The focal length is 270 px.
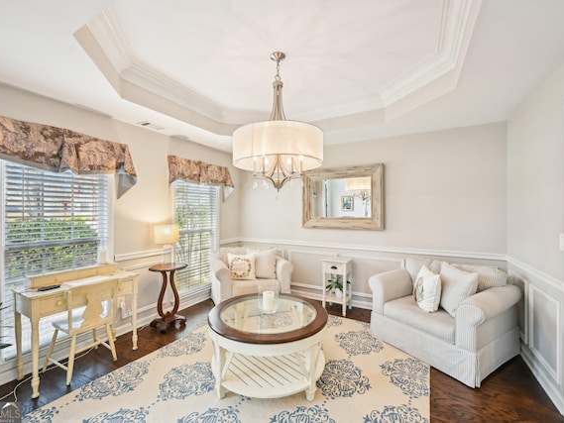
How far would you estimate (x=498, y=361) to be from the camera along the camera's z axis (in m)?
2.46

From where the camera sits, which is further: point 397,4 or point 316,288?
point 316,288

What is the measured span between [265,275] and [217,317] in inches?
65.1

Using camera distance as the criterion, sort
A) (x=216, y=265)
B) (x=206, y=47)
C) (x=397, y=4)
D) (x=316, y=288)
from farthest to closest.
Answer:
1. (x=316, y=288)
2. (x=216, y=265)
3. (x=206, y=47)
4. (x=397, y=4)

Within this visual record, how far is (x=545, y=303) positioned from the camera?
7.42 feet

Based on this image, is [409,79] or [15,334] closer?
[15,334]

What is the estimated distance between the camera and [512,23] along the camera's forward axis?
61.7 inches

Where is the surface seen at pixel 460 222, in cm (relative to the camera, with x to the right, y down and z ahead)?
(223, 14, 340)

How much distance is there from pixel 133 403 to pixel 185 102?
3.02 metres

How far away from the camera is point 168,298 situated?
372 centimetres

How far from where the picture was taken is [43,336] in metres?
2.50

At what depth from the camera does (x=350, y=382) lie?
2264 millimetres

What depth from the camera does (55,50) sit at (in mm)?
1779

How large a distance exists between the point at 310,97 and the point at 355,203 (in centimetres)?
168

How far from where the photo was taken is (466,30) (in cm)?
183

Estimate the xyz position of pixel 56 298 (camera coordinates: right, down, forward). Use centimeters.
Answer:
(-192, 74, 221)

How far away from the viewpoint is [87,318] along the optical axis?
231cm

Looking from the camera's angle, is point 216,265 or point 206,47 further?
point 216,265

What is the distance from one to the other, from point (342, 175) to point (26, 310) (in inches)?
153

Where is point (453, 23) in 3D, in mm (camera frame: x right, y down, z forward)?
(1241, -1367, 1965)

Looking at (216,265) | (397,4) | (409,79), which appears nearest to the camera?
(397,4)

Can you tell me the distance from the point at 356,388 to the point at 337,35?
2.85m

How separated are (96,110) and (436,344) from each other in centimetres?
411
